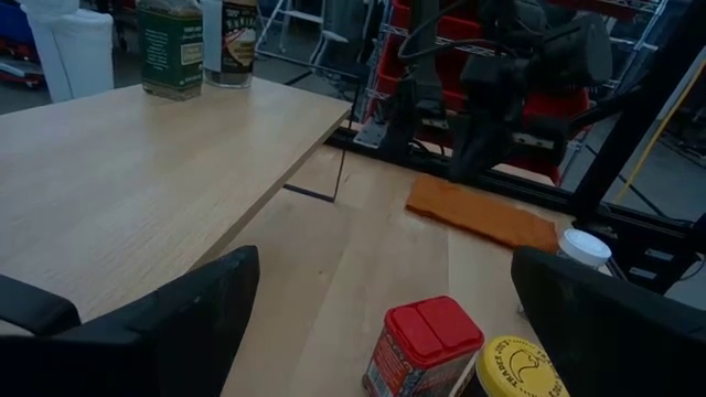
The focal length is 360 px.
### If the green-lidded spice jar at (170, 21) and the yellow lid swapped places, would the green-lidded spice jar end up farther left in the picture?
no

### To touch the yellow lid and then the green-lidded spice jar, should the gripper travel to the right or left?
left

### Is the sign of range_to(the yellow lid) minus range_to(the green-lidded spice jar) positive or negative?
negative

